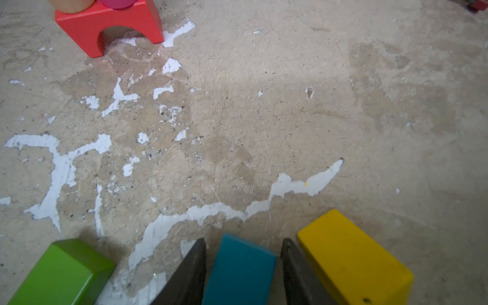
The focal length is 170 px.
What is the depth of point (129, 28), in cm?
15.0
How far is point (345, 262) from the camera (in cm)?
8.2
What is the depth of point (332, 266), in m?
0.083
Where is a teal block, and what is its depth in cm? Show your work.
Location: (241, 276)
Opposite edges: (212, 268), (269, 286)
Apparent span = √((269 − 212)² + (286 − 268)²) = 60 px
Actual span ≈ 2.9 cm
Distance = focal length × actual span ÷ apparent span = 170 × 2.9 ÷ 60 = 8.2 cm
